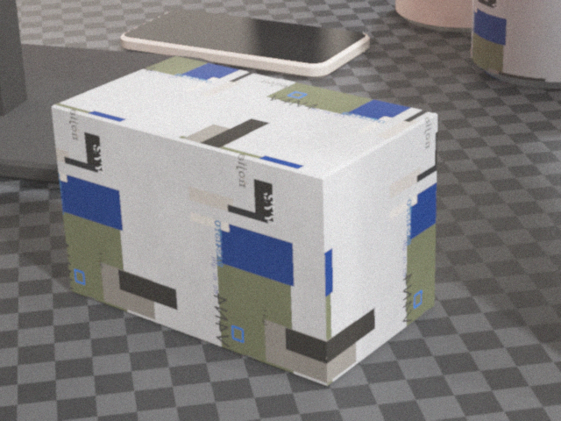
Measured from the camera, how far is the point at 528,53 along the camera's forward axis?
734mm

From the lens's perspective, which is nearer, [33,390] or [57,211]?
[33,390]

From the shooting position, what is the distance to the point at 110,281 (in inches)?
20.75

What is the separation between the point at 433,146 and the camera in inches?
19.45

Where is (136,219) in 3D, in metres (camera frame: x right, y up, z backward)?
(-0.053, -0.003, -0.505)

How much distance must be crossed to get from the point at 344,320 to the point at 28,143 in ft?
0.831

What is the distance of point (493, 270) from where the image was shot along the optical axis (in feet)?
1.804

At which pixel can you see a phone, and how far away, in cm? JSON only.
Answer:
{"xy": [248, 42], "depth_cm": 81.0}

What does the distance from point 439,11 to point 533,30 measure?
0.394 ft

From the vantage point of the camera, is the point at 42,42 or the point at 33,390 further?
the point at 42,42

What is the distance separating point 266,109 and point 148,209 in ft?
0.185

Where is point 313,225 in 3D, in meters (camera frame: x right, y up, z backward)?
(0.011, -0.005, -0.451)

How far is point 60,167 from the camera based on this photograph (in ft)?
1.709

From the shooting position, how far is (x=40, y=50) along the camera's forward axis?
804 millimetres

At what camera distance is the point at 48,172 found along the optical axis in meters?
0.642

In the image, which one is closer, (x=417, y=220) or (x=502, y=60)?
(x=417, y=220)

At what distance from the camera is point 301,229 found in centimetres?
45.5

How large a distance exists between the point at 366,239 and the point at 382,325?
4.0cm
